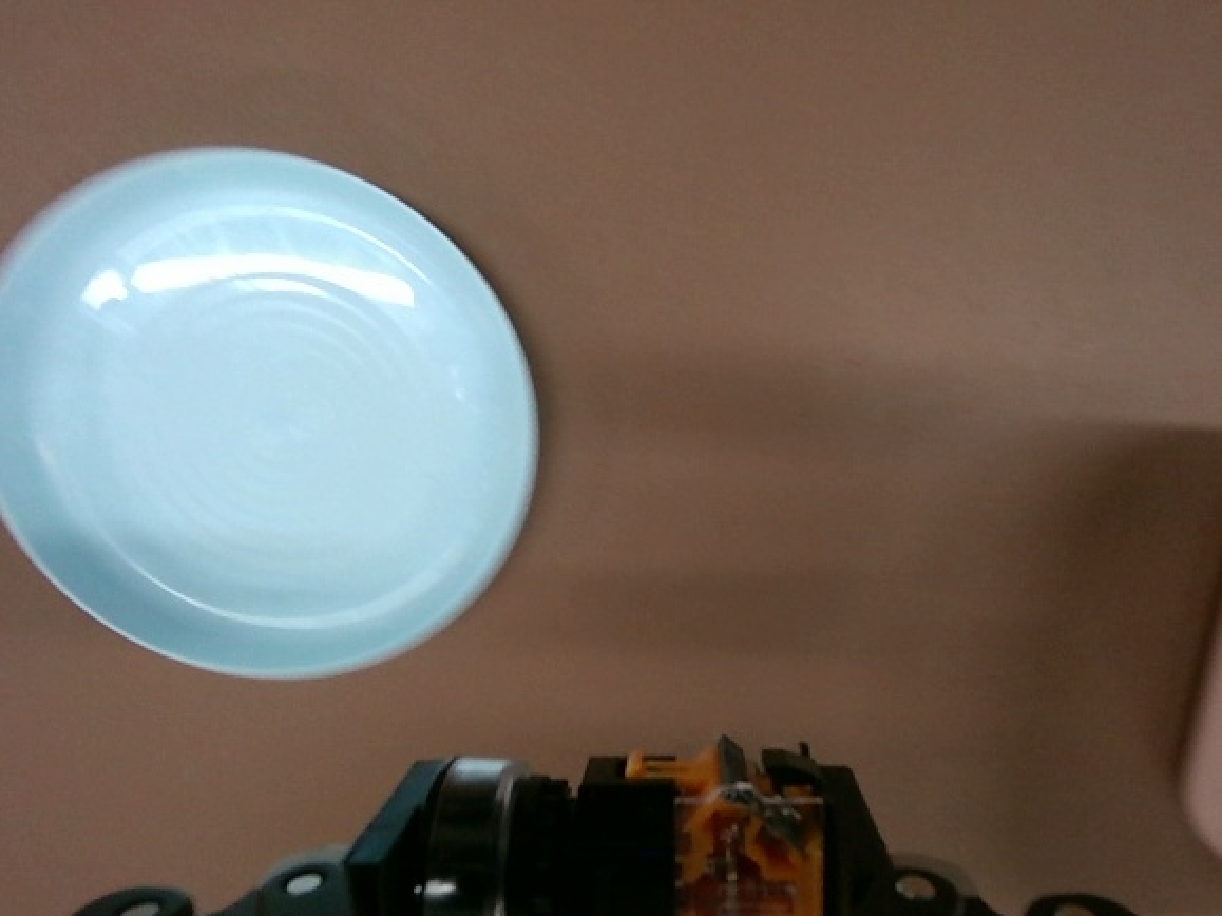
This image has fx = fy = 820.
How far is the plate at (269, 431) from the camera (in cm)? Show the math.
True size: about 18.7 cm
Edges: (269, 153), (269, 676)
Apparent size = 676 - 153 = 523 px
Depth = focal length * true size / apparent size = 820 * 18.7 / 523 = 29.3 cm
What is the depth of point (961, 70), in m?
0.319
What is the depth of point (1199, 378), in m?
0.367
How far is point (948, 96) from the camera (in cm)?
32.0
